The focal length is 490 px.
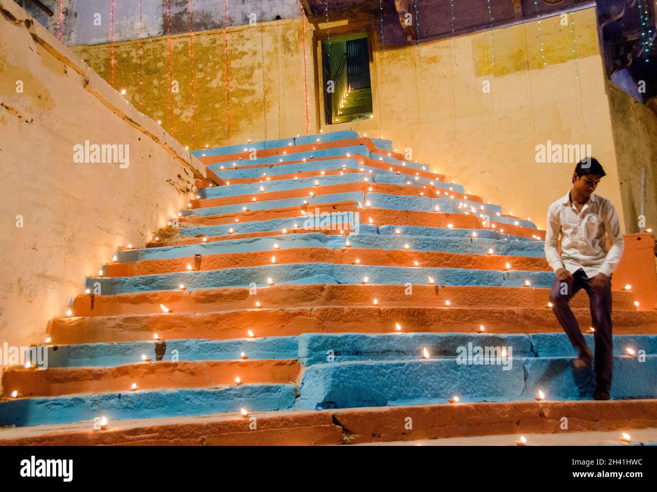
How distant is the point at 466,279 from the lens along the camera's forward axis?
16.3ft

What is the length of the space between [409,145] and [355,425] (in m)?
7.97

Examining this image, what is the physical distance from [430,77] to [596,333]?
7936 mm

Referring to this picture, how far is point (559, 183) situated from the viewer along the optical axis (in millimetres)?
8991

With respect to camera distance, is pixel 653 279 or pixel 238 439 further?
pixel 653 279

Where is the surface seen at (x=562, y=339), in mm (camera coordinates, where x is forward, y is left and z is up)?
(4148, -1994, -803)

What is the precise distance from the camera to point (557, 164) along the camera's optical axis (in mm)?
9115

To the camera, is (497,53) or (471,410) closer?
(471,410)

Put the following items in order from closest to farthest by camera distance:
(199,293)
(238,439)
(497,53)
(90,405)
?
(238,439)
(90,405)
(199,293)
(497,53)

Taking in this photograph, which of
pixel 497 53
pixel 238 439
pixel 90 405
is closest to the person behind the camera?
pixel 238 439

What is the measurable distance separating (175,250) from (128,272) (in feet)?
1.74

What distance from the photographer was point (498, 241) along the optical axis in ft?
18.9

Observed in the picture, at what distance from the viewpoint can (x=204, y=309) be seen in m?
4.46

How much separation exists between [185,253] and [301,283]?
1622 mm

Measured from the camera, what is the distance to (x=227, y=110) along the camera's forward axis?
11.0m

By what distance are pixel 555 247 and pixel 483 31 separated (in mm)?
7825

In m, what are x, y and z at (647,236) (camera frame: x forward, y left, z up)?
(5.40, -3.54, 0.11)

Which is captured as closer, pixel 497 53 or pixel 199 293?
pixel 199 293

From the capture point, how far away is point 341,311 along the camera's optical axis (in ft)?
13.2

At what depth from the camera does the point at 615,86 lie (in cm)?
939

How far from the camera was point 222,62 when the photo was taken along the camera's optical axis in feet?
36.5

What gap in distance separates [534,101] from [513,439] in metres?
8.02

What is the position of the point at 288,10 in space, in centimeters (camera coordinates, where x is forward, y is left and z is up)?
(1101, 90, 532)
